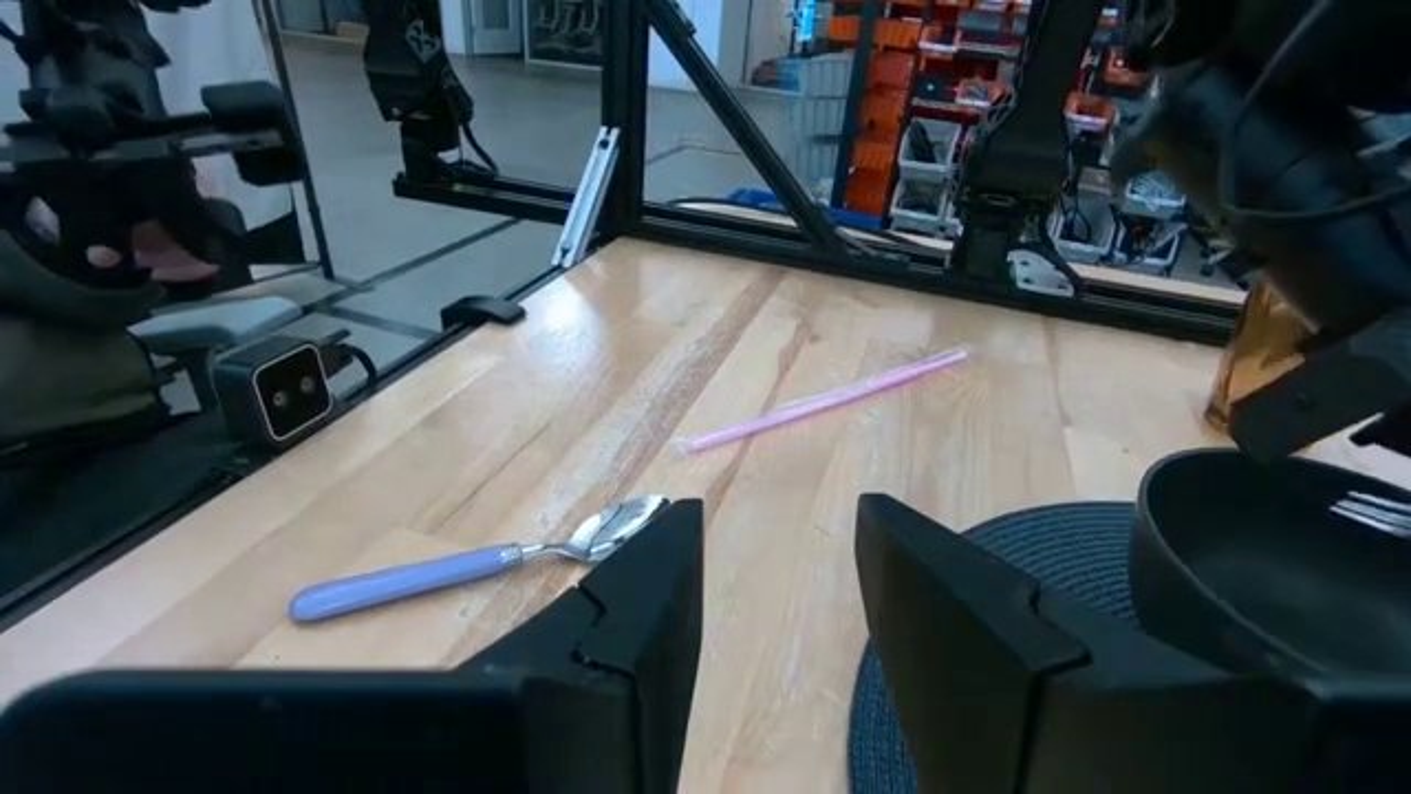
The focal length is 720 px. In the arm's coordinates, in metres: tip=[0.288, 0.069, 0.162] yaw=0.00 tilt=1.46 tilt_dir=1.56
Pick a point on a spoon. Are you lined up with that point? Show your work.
Spoon: at (477, 567)
Spot straight below the gripper: below the image
Offset right in the image ≈ -0.103 m
Offset up in the image ≈ 0.160 m
Image right, in the arm's axes = (cos(yaw), sin(yaw)) = (cos(0.00), sin(0.00)) = (1.000, 0.000)
Image up, in the arm's axes = (-sin(yaw), cos(yaw)) = (0.000, 1.000)
Move = offset right × image right + offset up × image up = -0.103 × (1.000, 0.000) + 0.160 × (0.000, 1.000) = (-0.103, 0.160) m
Goal = tip + move = (0.288, 0.069) + (-0.103, 0.160) = (0.185, 0.229) m
Length of the move = √((-0.103)² + 0.160²) = 0.190 m
Lined up (within 0.02 m)? 0.190 ≥ 0.02, so no
